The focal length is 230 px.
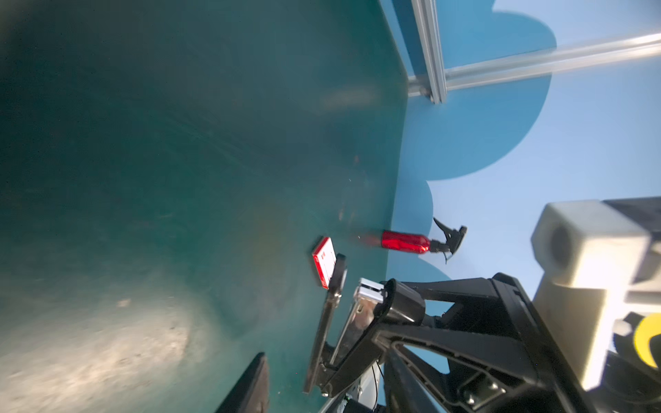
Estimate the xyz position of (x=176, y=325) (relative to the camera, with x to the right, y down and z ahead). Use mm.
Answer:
(-118, 75, 180)

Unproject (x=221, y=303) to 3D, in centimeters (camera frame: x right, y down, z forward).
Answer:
(-9.7, 6.9, 21.3)

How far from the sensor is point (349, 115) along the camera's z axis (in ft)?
1.251

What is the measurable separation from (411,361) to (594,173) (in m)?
0.628

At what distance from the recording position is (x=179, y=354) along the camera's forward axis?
18.5 cm

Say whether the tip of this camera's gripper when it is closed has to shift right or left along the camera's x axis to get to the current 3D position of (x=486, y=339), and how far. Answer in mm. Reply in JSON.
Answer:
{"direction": "right", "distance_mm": 92}

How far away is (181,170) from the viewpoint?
171 mm

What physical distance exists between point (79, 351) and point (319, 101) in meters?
0.311

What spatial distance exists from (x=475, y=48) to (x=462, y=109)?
122 mm

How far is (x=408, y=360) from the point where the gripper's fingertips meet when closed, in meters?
0.092

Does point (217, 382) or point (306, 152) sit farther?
point (306, 152)

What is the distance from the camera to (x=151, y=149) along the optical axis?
0.153 meters

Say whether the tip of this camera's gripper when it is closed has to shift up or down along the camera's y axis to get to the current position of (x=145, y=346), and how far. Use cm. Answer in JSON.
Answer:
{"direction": "down", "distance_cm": 3.1}

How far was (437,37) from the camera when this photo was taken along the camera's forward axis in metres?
0.453

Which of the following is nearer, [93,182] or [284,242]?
[93,182]

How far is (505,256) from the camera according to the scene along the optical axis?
0.558m

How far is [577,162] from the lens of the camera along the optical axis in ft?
1.626

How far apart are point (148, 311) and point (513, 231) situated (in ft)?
2.264

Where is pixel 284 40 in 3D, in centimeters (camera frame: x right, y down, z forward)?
(-4.4, -17.7, 24.1)

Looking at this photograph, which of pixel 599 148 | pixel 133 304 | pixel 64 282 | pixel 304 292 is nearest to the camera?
pixel 64 282

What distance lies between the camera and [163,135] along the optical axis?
0.158 meters

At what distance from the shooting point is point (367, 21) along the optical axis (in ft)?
1.302

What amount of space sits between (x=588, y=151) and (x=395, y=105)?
0.413m

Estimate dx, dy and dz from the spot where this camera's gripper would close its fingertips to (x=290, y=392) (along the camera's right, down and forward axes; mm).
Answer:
(-51, 175, 234)

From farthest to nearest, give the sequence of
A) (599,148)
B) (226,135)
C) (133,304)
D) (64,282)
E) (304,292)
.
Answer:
(599,148), (304,292), (226,135), (133,304), (64,282)

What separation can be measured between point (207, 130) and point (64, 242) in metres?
0.108

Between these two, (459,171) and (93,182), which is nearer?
(93,182)
